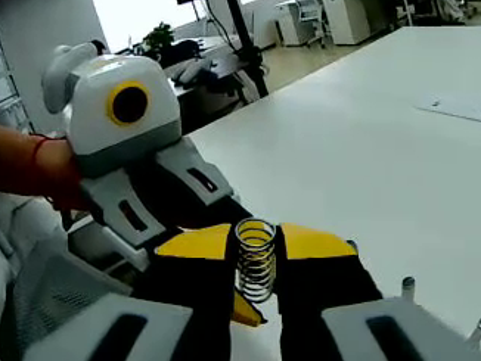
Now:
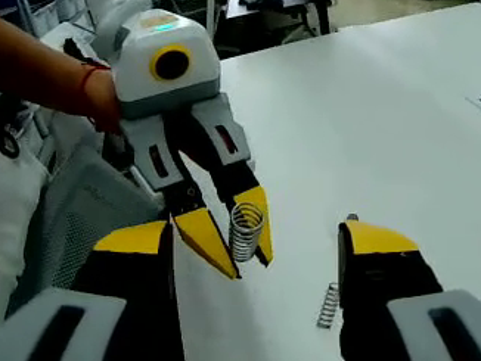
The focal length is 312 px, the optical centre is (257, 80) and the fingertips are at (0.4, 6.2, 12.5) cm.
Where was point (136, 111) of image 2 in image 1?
[97, 166]
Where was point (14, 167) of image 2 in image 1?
out of view
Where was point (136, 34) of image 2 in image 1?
[87, 75]
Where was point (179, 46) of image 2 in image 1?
[135, 81]
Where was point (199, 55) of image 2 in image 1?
[157, 91]
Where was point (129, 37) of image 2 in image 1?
[79, 81]
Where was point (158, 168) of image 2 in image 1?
[134, 223]
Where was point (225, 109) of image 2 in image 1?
[192, 153]
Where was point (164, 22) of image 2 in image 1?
[114, 61]
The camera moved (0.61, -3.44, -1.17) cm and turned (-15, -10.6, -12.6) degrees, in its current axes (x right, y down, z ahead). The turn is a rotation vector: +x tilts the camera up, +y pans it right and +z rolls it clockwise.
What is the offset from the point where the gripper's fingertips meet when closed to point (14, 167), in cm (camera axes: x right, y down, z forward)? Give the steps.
Same point in image 1: out of view, so can't triangulate
Depth ≈ 22.1 cm
Right of the camera ≈ -23.2 cm
Down from the camera ≈ 8.2 cm
From the fingertips = (right, down, depth) − fingertips = (-23.2, 8.2, 22.1) − (0.4, 6.2, 12.5) = (-23.6, 2.0, 9.6) cm
Would the fingertips close on that exact spot? no
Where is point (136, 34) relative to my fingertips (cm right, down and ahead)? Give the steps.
Same point in image 1: (87, 75)
Lens distortion: noticeable, but triangulation still works here
Corrected for the turn = (87, 75) rotated by (15, 10.6, 12.6) degrees = (163, -35)
Shift in y = -35 − 34 = -69 px
Pixels from centre = -35 − 80 = -115 px
Depth = (focal length × move down − pixels from centre × move ahead) ÷ shift = (312 × (-3.44) − (-115) × (-1.17)) ÷ (-69) = (-1073.28 − 134.55) ÷ (-69) = -1207.83 ÷ (-69) = 17.5 cm
Right of the camera ≈ -7.2 cm
Down from the camera ≈ -2.8 cm
From the fingertips = (right, down, depth) − fingertips = (-7.2, -2.8, 17.5) − (0.4, 6.2, 12.5) = (-7.6, -9.0, 5.0) cm
Would the fingertips close on that exact spot? no
